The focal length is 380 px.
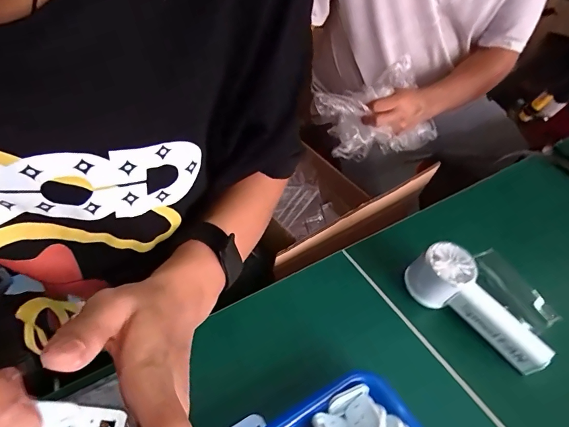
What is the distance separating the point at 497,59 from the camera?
33.65 inches

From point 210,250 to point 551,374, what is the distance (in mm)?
867

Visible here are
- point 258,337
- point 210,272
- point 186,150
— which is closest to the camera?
point 186,150

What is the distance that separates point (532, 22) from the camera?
79.7cm

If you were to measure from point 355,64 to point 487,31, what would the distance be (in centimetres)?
26.6

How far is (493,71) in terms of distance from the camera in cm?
88.4

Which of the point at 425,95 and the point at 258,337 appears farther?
the point at 425,95

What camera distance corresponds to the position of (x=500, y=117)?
0.996 metres

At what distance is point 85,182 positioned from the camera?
23.9 centimetres

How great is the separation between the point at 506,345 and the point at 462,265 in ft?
0.294

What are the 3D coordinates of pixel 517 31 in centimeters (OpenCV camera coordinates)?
(46.2, -36.2, 79.2)

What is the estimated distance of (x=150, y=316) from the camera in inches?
8.86

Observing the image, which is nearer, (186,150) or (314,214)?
(186,150)

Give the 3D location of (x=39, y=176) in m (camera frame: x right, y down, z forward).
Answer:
(-0.151, -0.022, 0.223)

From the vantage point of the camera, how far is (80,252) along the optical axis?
290mm

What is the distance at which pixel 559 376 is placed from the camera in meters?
0.821

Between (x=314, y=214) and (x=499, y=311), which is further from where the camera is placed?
(x=314, y=214)

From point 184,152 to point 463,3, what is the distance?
0.756 metres

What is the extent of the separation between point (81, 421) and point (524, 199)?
0.818 m

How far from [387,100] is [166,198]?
1.747ft

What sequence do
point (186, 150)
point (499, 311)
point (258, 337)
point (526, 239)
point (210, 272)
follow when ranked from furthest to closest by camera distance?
point (526, 239) → point (258, 337) → point (499, 311) → point (210, 272) → point (186, 150)

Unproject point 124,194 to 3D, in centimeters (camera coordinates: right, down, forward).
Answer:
(-11.4, -1.3, 26.1)

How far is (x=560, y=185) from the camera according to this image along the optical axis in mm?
682
